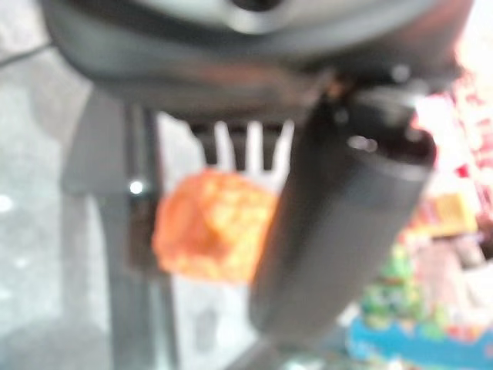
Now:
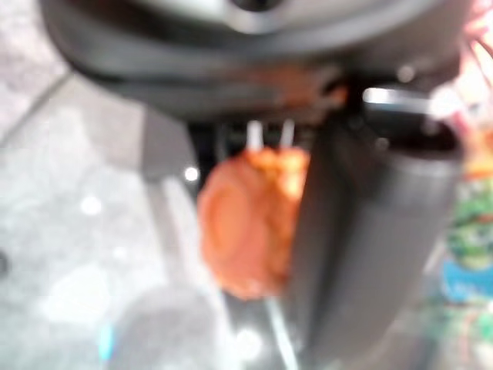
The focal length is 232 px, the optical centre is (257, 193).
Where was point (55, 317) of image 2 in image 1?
out of view
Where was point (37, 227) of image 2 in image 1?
out of view
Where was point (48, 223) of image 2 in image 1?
out of view
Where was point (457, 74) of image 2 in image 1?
on the gripper
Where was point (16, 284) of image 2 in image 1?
out of view
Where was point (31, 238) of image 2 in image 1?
out of view
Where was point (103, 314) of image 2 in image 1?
out of view
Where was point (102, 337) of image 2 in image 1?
out of view
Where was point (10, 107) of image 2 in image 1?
out of view
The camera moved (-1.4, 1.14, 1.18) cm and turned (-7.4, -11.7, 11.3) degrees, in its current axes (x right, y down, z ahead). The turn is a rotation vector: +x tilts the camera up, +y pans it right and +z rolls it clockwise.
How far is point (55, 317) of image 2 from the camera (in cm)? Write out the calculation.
Same point in image 1: out of view, so can't triangulate
Depth by eye ~ 13.1 cm
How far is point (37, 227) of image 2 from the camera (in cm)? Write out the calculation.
Same point in image 1: out of view, so can't triangulate
Depth by eye ~ 13.7 cm
